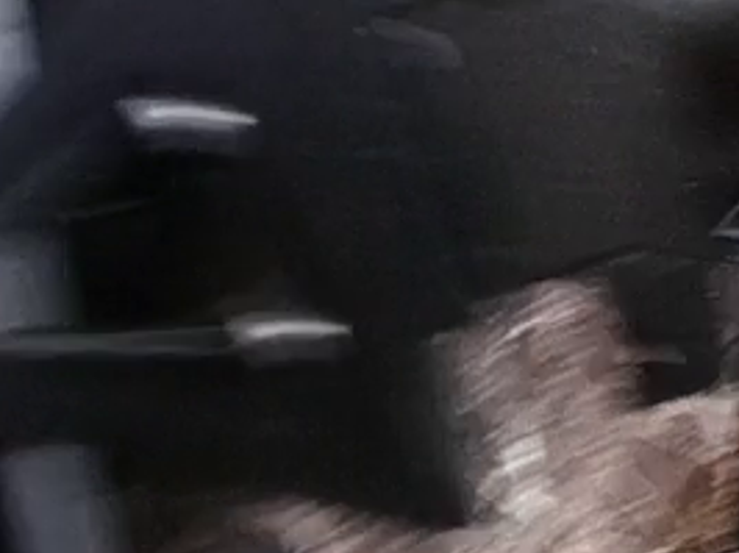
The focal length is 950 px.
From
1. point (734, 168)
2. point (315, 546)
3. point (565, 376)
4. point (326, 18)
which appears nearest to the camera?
point (326, 18)

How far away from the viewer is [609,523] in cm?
41.8

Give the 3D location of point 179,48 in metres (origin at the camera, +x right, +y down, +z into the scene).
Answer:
(-0.015, -0.019, 0.077)

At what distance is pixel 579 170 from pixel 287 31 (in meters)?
0.027

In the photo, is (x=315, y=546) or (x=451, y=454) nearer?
(x=451, y=454)

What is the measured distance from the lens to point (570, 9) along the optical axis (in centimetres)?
8.2

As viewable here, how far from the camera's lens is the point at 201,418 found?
8.6 cm

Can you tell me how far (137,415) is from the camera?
8.7 centimetres

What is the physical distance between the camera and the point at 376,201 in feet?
0.249

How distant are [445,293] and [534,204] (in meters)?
0.011

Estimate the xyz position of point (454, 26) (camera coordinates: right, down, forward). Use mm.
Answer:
(7, -21, 78)

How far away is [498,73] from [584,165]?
0.036 ft

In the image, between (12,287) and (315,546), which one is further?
(315,546)

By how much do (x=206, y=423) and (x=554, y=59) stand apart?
45mm

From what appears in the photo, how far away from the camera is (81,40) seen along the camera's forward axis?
0.256 feet

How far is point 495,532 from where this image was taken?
40.3cm

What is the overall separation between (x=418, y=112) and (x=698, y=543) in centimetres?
39.8

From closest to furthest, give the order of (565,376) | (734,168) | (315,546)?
(734,168) < (315,546) < (565,376)

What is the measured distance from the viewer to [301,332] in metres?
0.081

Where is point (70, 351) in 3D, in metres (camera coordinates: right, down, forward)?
(-0.029, 0.007, 0.089)

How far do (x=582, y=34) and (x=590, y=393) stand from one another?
0.422 meters

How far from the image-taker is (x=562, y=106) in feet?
0.267
